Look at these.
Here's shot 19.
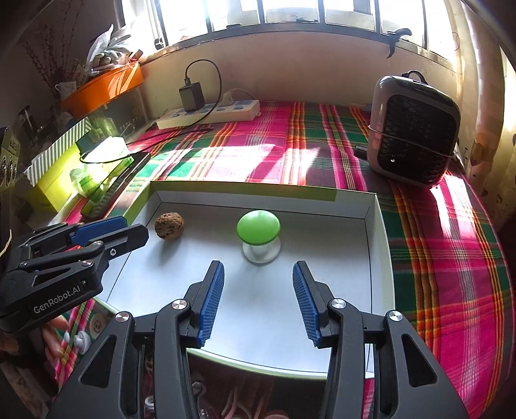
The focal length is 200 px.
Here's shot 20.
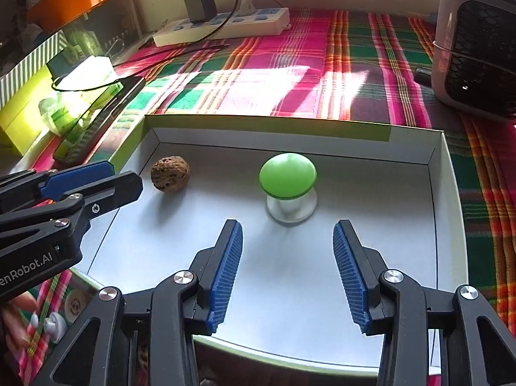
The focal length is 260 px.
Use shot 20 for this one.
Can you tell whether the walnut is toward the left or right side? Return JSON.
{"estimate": "left"}

